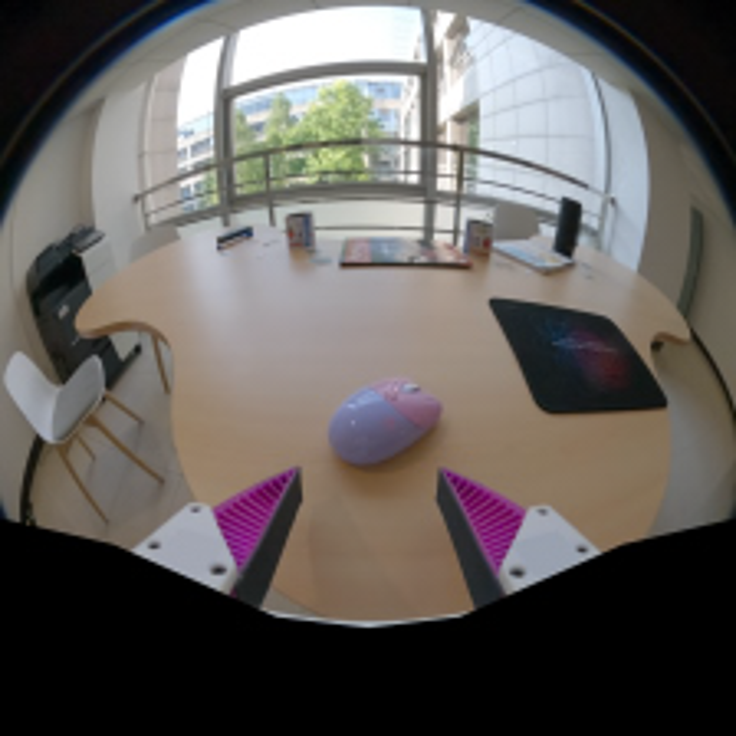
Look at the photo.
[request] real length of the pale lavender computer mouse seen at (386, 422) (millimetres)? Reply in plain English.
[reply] Lengthwise, the pale lavender computer mouse seen at (386, 422) comes in at around 88 mm.
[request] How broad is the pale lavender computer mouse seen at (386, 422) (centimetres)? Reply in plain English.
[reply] The span of the pale lavender computer mouse seen at (386, 422) from edge to edge is 5.7 cm.
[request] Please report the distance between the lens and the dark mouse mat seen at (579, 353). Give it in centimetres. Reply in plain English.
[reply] The dark mouse mat seen at (579, 353) lies at roughly 32.9 cm from the camera.
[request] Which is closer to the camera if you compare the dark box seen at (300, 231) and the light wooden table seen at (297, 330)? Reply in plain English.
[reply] Looking at the dark box seen at (300, 231) and the light wooden table seen at (297, 330), what sits nearer the lens is the light wooden table.
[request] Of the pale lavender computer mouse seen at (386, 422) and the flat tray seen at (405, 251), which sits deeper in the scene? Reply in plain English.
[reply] From the camera's viewpoint, the farther of the pale lavender computer mouse seen at (386, 422) and the flat tray seen at (405, 251) is the flat tray.
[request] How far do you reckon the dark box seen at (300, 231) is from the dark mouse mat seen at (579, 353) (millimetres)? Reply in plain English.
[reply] The distance separating the dark box seen at (300, 231) and the dark mouse mat seen at (579, 353) is roughly 636 mm.
